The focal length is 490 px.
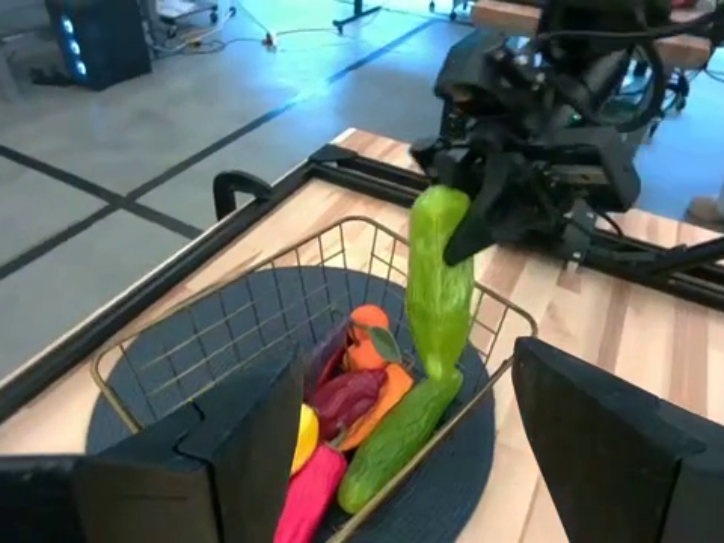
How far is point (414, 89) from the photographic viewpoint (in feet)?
10.989

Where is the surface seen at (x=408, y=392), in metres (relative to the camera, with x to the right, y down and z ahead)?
(0.041, 0.109, 0.439)

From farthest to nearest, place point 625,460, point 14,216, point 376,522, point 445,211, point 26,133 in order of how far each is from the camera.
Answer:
point 26,133 → point 14,216 → point 376,522 → point 445,211 → point 625,460

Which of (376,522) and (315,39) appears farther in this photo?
(315,39)

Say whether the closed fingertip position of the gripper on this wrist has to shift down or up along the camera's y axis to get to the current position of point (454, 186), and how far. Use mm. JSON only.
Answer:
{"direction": "up", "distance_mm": 83}

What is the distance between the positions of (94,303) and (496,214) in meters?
1.717

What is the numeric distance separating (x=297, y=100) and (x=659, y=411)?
3321 mm

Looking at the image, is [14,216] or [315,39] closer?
[14,216]

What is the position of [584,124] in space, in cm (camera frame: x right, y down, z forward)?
(15.5, -10.3, 34.1)

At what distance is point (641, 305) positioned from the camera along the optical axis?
60.7 centimetres

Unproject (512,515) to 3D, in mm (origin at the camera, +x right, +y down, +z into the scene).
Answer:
(126, 205, 405)

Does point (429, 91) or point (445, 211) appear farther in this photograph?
point (429, 91)

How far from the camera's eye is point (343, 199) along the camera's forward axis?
0.756m

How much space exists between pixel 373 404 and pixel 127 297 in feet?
1.053

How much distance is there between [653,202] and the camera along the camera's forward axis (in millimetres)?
2370

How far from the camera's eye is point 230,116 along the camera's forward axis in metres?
2.944

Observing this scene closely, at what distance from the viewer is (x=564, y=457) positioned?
0.272 feet

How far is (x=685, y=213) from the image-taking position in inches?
90.84

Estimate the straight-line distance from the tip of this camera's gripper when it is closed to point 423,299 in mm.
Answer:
230

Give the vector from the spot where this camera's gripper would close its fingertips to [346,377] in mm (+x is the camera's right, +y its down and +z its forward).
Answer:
(-24, 76, 331)

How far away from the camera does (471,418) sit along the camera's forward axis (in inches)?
18.52

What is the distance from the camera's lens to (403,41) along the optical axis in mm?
4216

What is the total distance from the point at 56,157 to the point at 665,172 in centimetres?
318.8

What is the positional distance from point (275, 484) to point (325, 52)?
4246 mm

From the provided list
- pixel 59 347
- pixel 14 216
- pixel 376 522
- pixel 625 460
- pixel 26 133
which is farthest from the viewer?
pixel 26 133

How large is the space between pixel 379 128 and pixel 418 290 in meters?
2.664

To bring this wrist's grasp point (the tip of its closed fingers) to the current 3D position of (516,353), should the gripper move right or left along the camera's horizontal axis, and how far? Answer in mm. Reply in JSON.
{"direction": "right", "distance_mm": 23}
